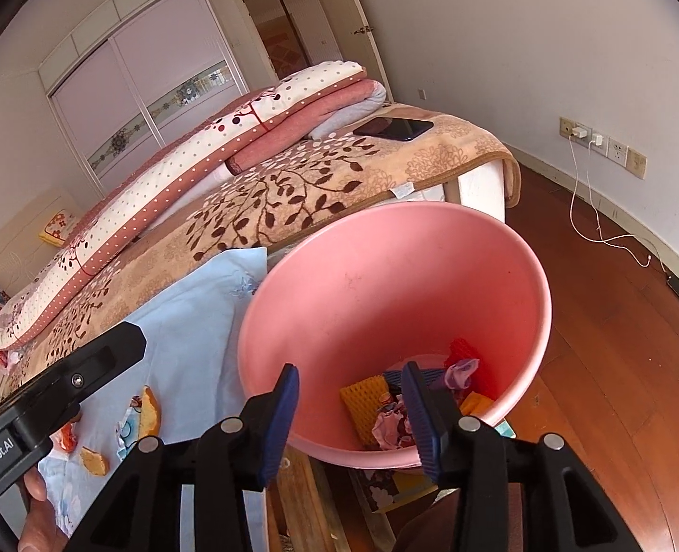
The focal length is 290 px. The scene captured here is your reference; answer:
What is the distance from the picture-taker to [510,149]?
47.97 inches

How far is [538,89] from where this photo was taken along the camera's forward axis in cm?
82.4

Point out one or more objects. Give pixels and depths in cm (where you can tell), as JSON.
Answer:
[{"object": "floor", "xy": [615, 378]}, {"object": "small wrapper", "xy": [127, 426], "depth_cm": 20.0}, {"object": "pink bucket", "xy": [401, 279], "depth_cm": 30.8}, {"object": "black phone", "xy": [394, 129], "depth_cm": 45.5}, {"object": "purple wrapper", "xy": [462, 370], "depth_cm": 26.6}]

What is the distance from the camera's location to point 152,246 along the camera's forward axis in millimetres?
522

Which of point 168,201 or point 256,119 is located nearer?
point 256,119

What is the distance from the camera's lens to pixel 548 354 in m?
0.55

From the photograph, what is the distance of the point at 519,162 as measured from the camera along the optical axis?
3.920 feet

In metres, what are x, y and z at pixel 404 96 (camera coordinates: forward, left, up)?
(2.064, -0.518, 1.512)

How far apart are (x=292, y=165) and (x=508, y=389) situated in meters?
0.48

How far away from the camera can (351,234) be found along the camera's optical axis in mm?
280

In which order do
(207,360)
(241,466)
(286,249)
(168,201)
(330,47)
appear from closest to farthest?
(241,466) → (207,360) → (286,249) → (168,201) → (330,47)

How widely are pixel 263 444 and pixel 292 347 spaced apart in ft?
0.64

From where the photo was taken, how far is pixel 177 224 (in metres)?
0.53

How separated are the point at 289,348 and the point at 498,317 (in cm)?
19.1

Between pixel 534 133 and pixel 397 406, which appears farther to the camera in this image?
pixel 534 133

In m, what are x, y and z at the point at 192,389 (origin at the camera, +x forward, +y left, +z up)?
(0.236, 0.140, -0.105)

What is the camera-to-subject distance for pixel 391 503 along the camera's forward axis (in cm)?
26.2

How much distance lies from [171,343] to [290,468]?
197mm
